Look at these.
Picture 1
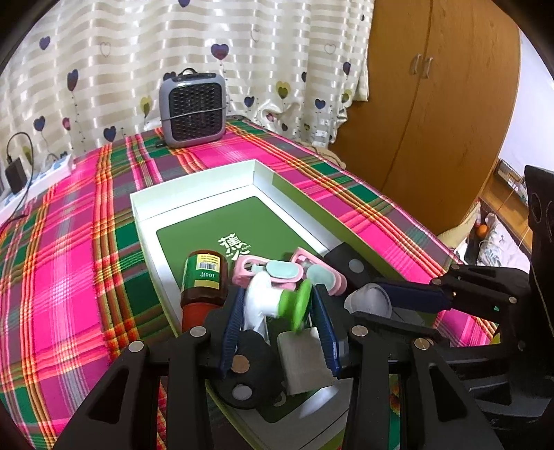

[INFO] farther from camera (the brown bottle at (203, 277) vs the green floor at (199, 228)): the green floor
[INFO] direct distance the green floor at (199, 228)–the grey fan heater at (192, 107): 234 mm
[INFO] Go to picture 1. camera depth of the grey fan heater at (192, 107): 288 mm
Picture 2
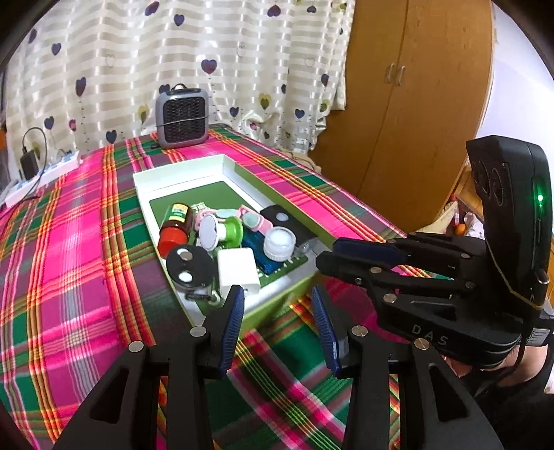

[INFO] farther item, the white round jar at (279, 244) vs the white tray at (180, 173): the white tray
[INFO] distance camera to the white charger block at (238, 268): 173 mm
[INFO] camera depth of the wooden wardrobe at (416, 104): 602 mm
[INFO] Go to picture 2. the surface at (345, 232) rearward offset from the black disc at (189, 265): 105 mm
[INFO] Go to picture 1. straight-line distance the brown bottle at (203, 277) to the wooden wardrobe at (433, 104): 929 mm
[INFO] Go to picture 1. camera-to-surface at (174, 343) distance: 65 mm
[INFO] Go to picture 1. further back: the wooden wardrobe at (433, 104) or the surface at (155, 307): the wooden wardrobe at (433, 104)
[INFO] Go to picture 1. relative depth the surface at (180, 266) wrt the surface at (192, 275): 37 mm
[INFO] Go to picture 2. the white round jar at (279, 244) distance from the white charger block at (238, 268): 40 mm
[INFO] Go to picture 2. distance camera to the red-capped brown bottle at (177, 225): 183 mm
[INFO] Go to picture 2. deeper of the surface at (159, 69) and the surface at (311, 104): the surface at (311, 104)
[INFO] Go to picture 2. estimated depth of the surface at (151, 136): 468 mm
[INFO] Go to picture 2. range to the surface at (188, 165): 283 mm
